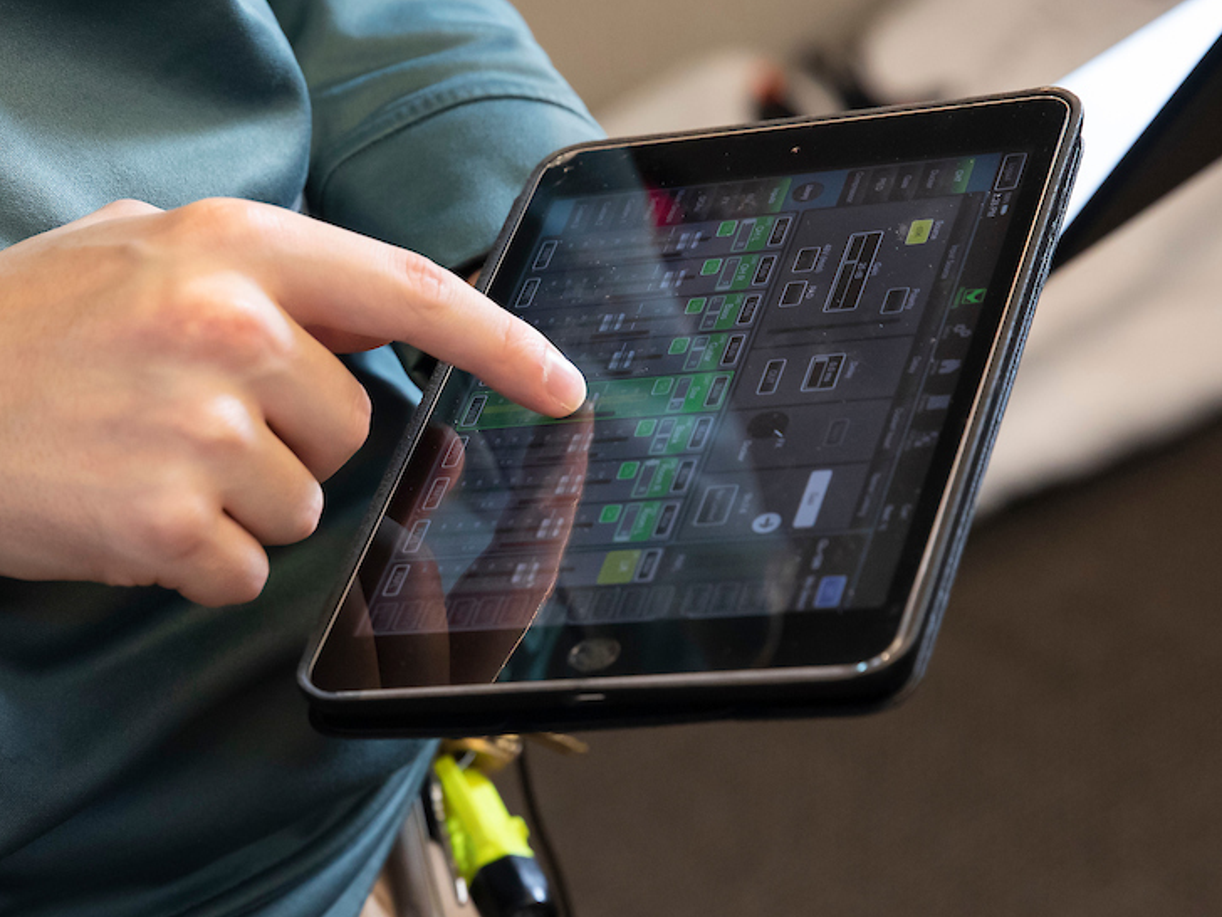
The image puts the tablet at a depth of 53.0 centimetres.
From where the picture was taken, the spot at (250,333) is about 47.9 centimetres away.
The 3D distance between the tablet seen at (710,429) and the spot at (835,593) comes to 6.4 centimetres.
By my estimate, the spot at (36,420) is 48.3 centimetres from the camera.
The spot at (835,593) lies at roughly 48.0 centimetres from the camera.
The real-world distance between the spot at (611,513) and the spot at (250,333) is approximately 10.2 centimetres.
The spot at (611,513) lies at roughly 52.4 centimetres from the camera.
